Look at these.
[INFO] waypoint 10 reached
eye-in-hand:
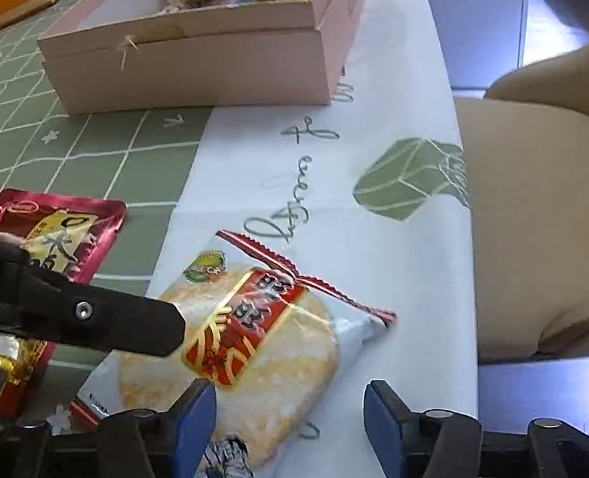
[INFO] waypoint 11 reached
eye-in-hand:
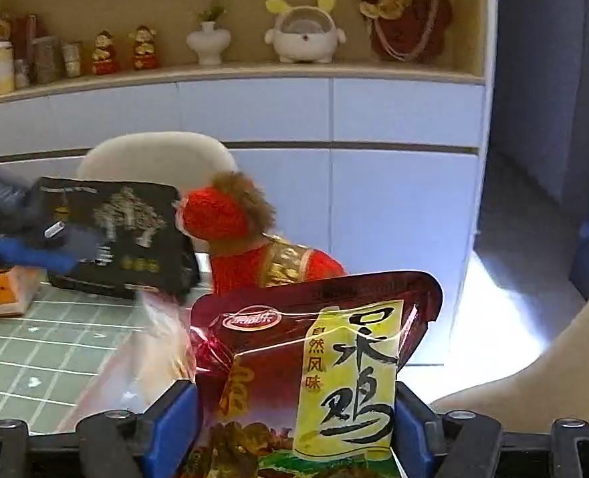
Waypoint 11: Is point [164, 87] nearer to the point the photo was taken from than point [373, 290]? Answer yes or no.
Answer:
No
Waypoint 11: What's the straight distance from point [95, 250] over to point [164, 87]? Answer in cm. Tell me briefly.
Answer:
About 114.7 cm.
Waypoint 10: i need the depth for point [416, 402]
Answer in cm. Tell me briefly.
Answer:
16.3 cm from the camera.
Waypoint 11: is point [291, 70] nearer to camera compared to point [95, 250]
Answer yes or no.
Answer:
No
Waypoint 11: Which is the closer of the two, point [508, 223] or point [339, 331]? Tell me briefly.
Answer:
That would be point [339, 331].
